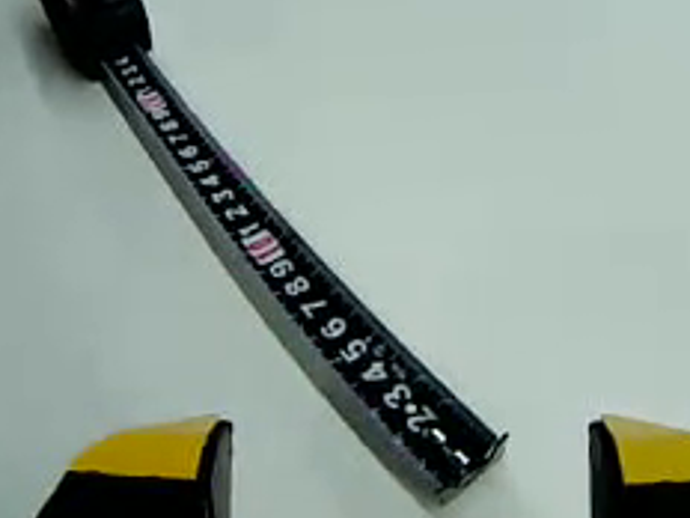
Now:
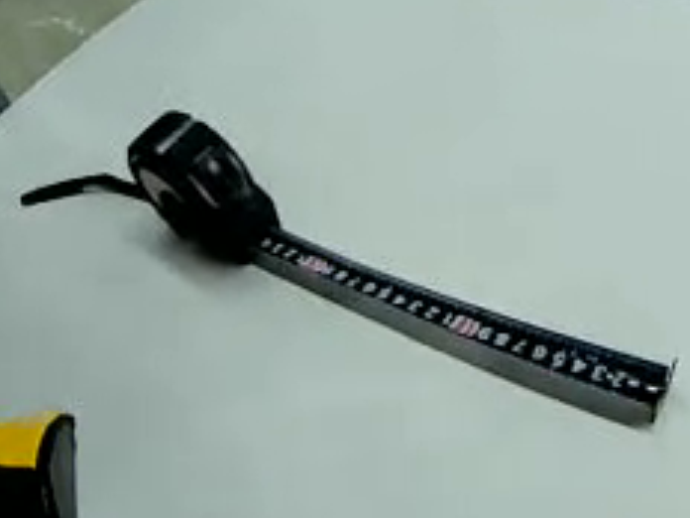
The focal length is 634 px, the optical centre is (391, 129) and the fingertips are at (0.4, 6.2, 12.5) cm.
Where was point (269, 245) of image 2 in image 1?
[122, 65]
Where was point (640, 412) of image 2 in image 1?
[430, 484]
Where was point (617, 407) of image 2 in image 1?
[400, 463]
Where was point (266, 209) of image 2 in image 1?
[135, 21]
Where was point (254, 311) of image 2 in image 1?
[78, 135]
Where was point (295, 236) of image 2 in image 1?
[154, 66]
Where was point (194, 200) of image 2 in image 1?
out of view
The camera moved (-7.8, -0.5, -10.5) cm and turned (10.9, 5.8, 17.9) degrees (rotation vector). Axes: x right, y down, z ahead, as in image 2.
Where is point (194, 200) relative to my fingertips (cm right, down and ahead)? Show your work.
Same point in image 1: out of view, so can't triangulate
Depth by eye ≈ 35.9 cm
Right of the camera ≈ -11.6 cm
Down from the camera ≈ 4.2 cm
From the fingertips = (right, down, depth) − fingertips = (-11.6, 4.2, 35.9) − (0.4, 6.2, 12.5) = (-12.0, -2.0, 23.4) cm
If I closed now, would that point be between the fingertips? no
